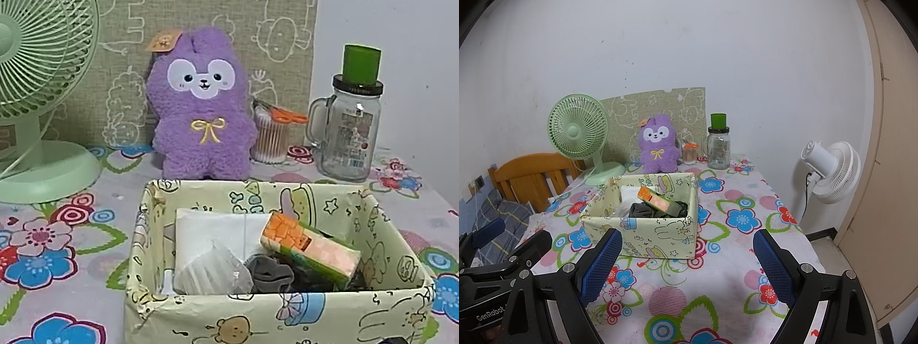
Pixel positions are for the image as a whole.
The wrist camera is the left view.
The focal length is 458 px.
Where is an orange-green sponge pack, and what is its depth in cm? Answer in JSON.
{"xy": [313, 249], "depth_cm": 31.3}
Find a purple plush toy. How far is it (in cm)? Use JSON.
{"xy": [205, 115], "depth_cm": 58.7}
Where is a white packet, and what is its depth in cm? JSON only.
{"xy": [213, 238], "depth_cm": 37.1}
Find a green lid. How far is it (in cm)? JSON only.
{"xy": [361, 66], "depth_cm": 55.9}
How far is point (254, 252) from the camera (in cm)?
37.0
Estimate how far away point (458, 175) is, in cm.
79.8
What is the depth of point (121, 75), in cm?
67.8
